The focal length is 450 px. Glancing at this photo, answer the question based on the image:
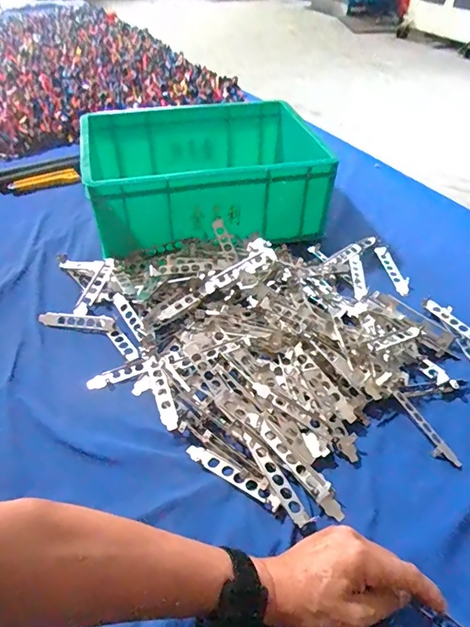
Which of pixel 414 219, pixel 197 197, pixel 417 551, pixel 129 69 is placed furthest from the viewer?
pixel 129 69

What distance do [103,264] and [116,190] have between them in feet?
0.379

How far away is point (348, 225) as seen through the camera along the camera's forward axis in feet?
3.017

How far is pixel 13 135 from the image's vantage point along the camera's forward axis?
1159 millimetres

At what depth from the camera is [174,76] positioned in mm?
1543

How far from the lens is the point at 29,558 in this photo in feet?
0.789

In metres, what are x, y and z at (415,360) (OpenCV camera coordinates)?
(0.230, 0.062, 0.575)

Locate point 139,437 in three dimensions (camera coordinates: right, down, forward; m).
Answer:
(-0.110, 0.143, 0.506)

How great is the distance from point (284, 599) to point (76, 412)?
1.088ft

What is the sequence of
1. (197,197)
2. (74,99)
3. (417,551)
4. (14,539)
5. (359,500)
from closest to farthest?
(14,539) → (417,551) → (359,500) → (197,197) → (74,99)

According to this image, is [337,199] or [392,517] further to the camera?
[337,199]

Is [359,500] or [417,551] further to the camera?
[359,500]

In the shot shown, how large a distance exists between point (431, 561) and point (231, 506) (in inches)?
7.71

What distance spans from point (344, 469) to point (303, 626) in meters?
0.181

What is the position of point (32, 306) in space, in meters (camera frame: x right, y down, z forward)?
(-0.306, -0.008, 0.678)

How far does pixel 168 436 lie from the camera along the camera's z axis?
0.503m

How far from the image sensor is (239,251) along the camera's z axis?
2.367 feet

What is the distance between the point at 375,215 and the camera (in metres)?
0.954

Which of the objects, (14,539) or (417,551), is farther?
(417,551)

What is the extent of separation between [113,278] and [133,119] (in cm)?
37.3

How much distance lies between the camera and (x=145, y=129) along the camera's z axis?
3.071 feet

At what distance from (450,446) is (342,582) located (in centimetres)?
24.1

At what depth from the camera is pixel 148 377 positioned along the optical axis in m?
0.569
